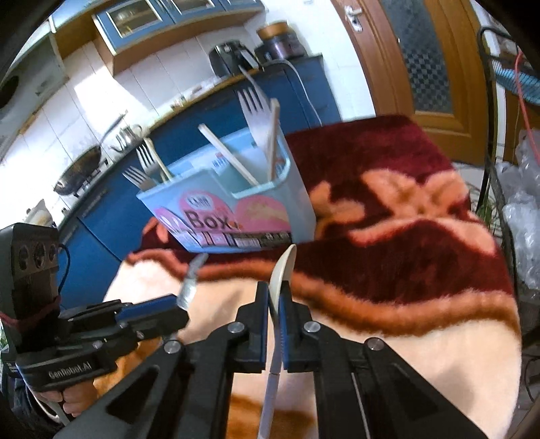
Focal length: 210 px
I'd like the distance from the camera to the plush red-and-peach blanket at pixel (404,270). 5.1 inches
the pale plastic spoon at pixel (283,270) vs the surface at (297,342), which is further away the pale plastic spoon at pixel (283,270)
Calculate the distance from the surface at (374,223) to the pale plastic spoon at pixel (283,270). 4.9 inches
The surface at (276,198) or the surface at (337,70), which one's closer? the surface at (276,198)
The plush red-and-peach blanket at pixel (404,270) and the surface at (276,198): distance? 4.6 inches
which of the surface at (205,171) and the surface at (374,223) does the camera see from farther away the surface at (374,223)
